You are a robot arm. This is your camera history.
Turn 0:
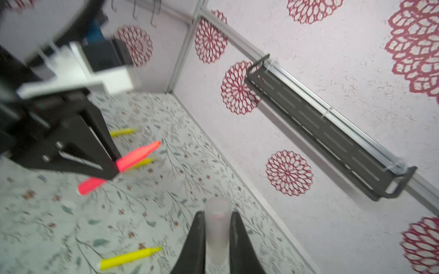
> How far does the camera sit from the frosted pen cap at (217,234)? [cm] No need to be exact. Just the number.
8
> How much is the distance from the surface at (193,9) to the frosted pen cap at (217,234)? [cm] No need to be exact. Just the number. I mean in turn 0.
87
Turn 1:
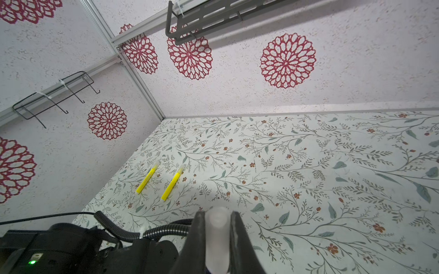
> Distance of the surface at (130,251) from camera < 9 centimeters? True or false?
False
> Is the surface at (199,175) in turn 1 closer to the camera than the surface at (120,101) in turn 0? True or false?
True
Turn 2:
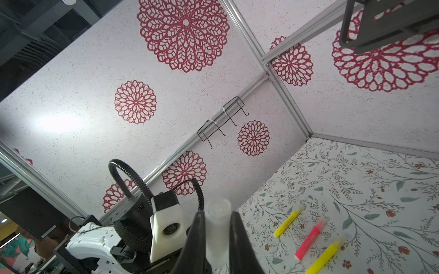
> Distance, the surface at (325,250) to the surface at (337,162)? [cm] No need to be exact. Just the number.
28
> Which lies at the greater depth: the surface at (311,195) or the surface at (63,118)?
surface at (63,118)
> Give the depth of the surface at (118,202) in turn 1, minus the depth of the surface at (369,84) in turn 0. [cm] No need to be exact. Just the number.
14
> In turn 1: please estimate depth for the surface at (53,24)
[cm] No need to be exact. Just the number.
58
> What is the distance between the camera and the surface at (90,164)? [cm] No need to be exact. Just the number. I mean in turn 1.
69
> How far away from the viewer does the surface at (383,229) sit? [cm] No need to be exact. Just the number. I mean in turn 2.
34
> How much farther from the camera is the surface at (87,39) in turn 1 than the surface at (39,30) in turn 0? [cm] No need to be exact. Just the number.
20
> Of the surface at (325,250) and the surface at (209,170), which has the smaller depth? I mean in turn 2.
surface at (325,250)
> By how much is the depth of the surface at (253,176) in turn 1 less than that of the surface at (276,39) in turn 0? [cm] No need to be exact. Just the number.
10
